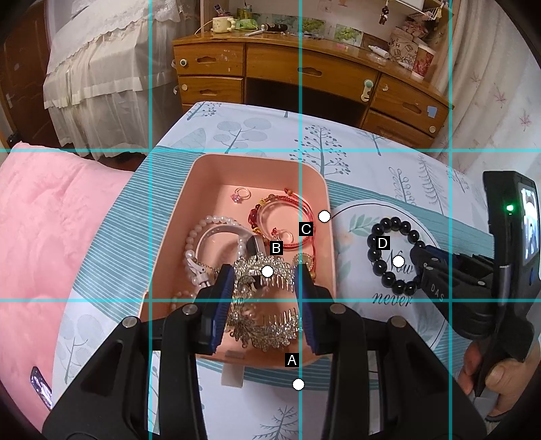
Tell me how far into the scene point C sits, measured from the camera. 17.1 cm.
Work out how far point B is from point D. 15.3 cm.
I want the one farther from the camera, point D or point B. Point D.
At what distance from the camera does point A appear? 12.6 cm.
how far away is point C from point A 14.6 cm.
